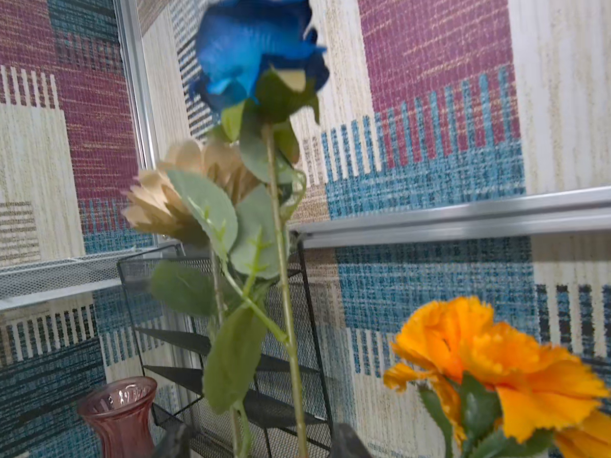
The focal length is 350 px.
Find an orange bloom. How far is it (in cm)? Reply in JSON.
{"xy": [549, 390], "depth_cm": 11.3}
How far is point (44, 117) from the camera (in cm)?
62.5
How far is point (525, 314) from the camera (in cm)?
33.6
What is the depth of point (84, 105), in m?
0.675
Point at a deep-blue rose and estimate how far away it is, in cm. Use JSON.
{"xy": [253, 35], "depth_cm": 14.9}
